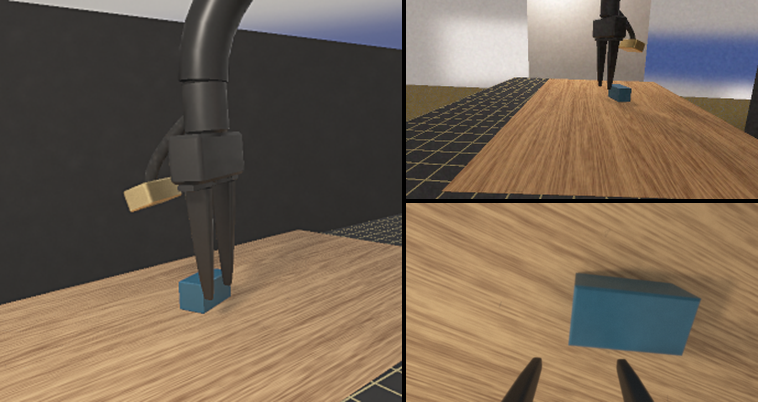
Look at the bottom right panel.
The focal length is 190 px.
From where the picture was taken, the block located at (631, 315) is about 9.0 centimeters away.
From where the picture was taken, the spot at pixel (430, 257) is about 11.2 centimeters away.
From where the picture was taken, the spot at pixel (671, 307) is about 8.9 centimeters away.
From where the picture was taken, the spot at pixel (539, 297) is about 12.1 centimeters away.
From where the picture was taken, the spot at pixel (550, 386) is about 14.5 centimeters away.
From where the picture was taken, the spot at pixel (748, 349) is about 13.6 centimeters away.
